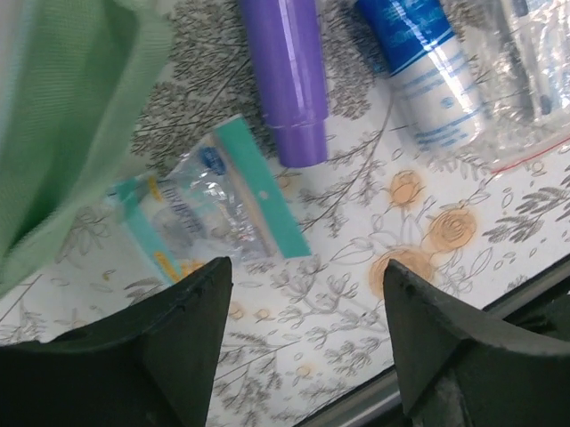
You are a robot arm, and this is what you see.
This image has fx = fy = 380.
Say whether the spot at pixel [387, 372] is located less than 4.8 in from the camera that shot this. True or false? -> false
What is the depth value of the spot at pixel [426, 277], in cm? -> 22.9 cm
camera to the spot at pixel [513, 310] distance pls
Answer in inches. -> 9.3 in
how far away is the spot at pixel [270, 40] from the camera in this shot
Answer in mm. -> 158 mm
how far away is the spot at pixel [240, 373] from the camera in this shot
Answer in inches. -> 10.4 in
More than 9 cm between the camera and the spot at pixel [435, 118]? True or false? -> true
